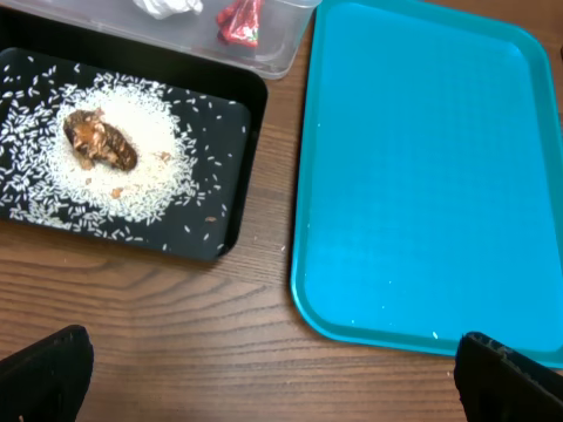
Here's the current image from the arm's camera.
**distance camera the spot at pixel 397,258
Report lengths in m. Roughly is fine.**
I'd estimate 0.36m.

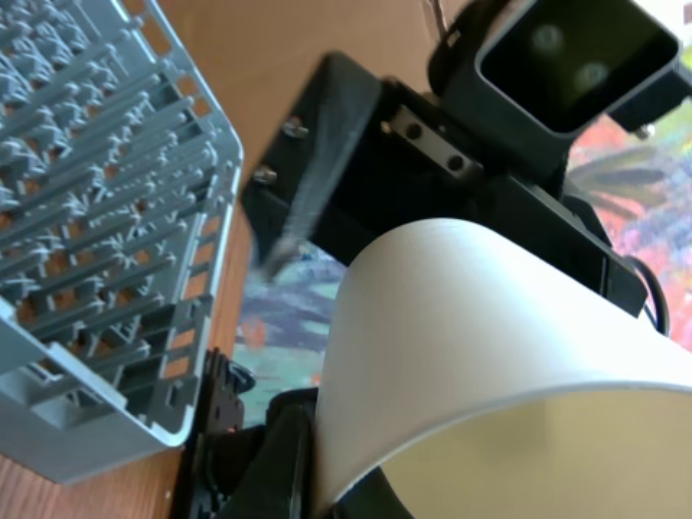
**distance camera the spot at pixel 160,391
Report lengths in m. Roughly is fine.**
I'd estimate 0.38m.

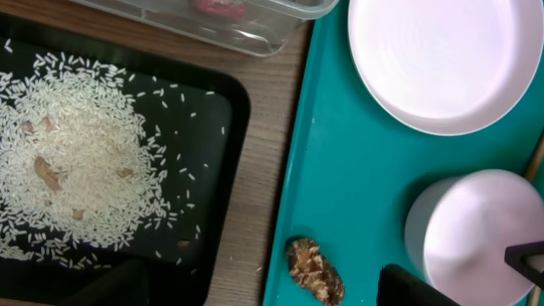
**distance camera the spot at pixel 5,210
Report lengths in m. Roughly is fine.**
I'd estimate 0.24m.

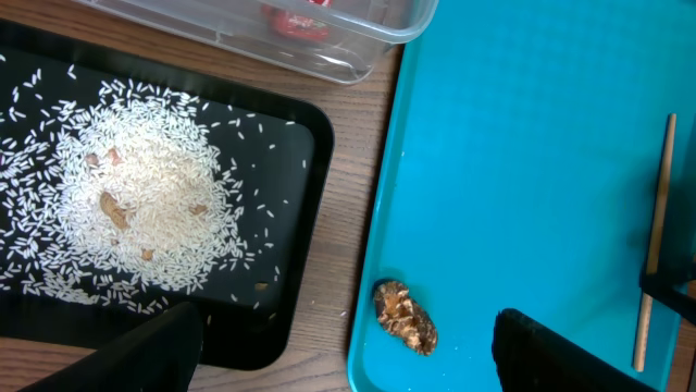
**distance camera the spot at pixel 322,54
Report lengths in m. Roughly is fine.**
I'd estimate 0.26m.

